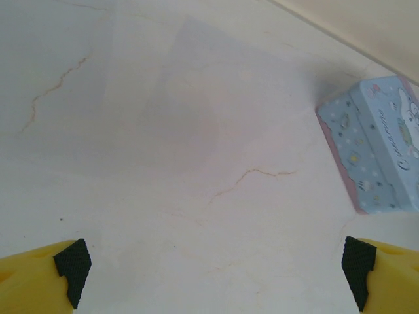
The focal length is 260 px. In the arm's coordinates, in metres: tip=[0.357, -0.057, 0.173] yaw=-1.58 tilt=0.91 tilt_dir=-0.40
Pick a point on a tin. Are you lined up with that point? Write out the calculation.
Tin: pixel (386, 140)
Going straight down, the gripper lands at: (137, 250)
Offset right in the image ≈ 0.271 m
Offset up in the image ≈ 0.122 m
Image right, in the arm's axes = (cos(yaw), sin(yaw)) = (cos(-1.58), sin(-1.58)) = (-0.009, -1.000)
Image up, in the arm's axes = (-sin(yaw), cos(yaw)) = (1.000, -0.009)
Move = offset right · image right + offset up · image up = 0.271 · (-0.009, -1.000) + 0.122 · (1.000, -0.009) = (0.120, -0.272) m
Goal = tip + move = (0.357, -0.057) + (0.120, -0.272) = (0.477, -0.329) m
Distance to move = √(0.120² + (-0.272)²) = 0.297 m
Lined up (within 0.02 m)? 0.297 ≥ 0.02, so no
